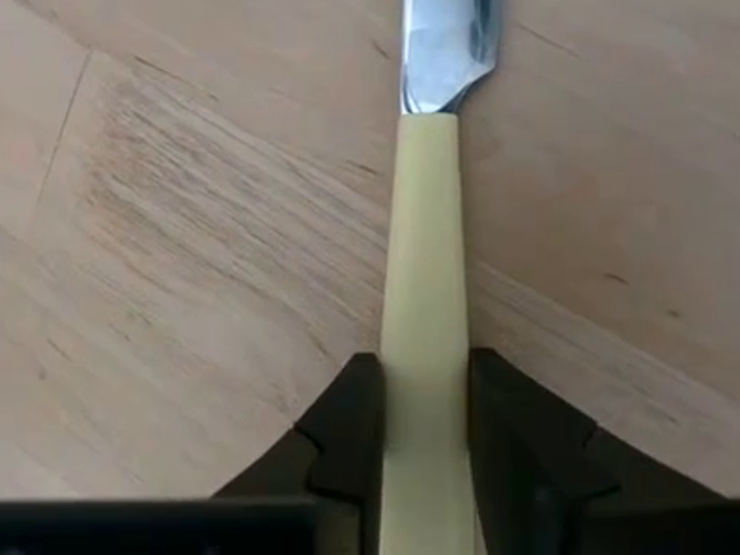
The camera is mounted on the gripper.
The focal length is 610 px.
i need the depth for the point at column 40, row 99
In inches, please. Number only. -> 4.6
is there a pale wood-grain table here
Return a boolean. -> True
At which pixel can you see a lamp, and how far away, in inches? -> Lamp not visible.
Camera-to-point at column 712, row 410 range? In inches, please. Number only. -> 3.7
